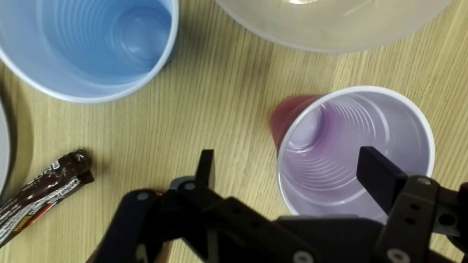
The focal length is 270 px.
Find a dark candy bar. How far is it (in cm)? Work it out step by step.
Location: (47, 197)
Edge pixels: (30, 182), (49, 209)
Size in the image = sqrt((49 - 30)^2 + (209 - 182)^2) = 33 px
Actual size ≈ 3.2 cm
Depth = focal length * actual size / size in the image = 270 * 3.2 / 33 = 26.2 cm
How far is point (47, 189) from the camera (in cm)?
25.2
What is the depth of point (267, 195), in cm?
28.8
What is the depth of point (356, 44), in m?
0.174
